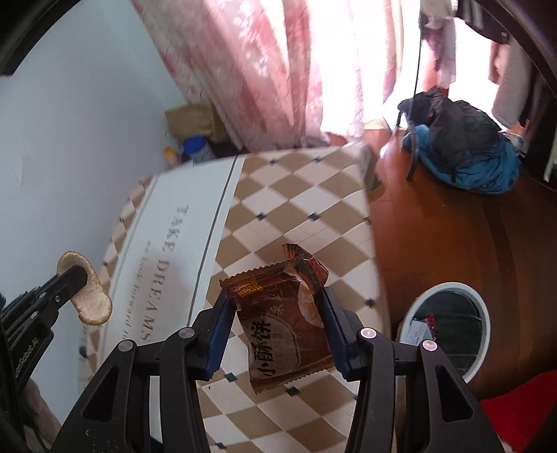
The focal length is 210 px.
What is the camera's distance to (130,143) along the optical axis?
75.7 centimetres

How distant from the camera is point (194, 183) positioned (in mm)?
421

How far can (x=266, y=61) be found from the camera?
609 mm

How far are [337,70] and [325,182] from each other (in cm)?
65.7

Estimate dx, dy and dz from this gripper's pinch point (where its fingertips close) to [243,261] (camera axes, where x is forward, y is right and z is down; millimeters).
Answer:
(180, -48, -3)

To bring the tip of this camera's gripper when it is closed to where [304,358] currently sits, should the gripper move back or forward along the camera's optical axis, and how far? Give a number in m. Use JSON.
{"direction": "back", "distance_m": 0.021}

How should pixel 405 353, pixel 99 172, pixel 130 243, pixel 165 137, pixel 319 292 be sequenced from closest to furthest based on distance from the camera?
pixel 405 353 < pixel 319 292 < pixel 130 243 < pixel 99 172 < pixel 165 137

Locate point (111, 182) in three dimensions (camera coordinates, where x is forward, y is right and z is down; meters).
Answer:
(0.695, -0.695, -0.238)

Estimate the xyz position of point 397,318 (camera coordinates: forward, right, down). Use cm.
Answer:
(57.1, 38.9, 25.5)

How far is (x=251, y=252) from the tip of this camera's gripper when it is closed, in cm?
18.7

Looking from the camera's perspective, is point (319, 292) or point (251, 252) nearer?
point (319, 292)

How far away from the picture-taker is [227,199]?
0.373 metres

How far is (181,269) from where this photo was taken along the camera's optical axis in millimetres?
331

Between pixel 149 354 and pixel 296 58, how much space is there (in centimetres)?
88.5

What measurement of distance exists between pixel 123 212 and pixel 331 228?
1.673 ft

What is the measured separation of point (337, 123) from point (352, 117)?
0.098 meters

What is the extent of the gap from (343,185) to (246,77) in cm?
67.5

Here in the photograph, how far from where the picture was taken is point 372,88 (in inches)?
28.05

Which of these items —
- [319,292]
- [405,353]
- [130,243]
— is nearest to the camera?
[405,353]

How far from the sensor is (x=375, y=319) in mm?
239

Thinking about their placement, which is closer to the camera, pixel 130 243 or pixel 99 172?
pixel 130 243

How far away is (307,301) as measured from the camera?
114mm

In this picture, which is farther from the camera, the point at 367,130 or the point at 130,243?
the point at 367,130

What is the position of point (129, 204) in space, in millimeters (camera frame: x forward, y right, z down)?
(469, -383, -89)

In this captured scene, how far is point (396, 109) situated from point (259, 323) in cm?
113.4

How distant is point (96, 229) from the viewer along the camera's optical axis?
645 mm

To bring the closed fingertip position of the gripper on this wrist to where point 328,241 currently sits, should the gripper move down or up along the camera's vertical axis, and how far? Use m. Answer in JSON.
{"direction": "up", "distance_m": 0.032}
